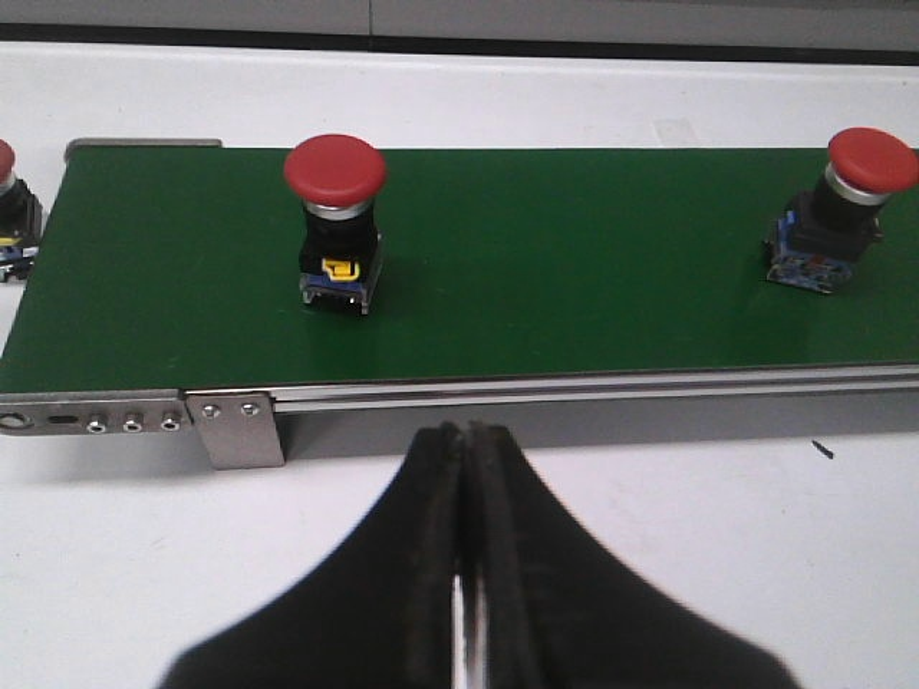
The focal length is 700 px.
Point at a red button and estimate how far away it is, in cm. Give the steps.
Pixel: (336, 171)
Endpoints: (285, 170), (385, 170)
Size in the image = 385 - 285 = 100 px
True size ~ 3.8 cm
Depth = focal length * true size / size in the image = 700 * 3.8 / 100 = 26.6 cm
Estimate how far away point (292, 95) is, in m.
0.514
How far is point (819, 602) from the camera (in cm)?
32.7
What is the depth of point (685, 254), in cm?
35.7
